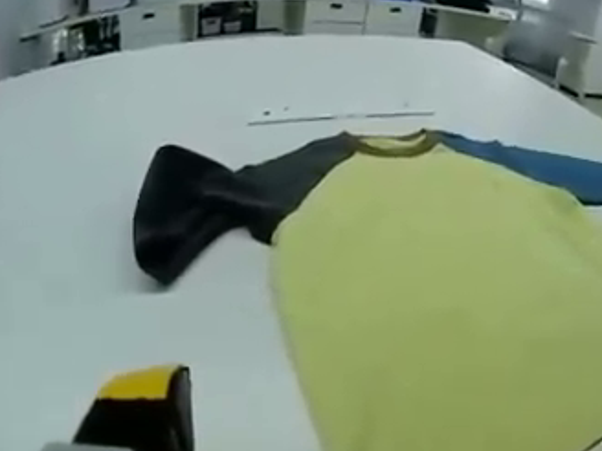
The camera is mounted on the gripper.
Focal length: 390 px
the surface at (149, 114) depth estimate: 23.2 inches.
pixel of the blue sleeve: (569, 165)
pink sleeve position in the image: Not visible.
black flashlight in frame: Nope.
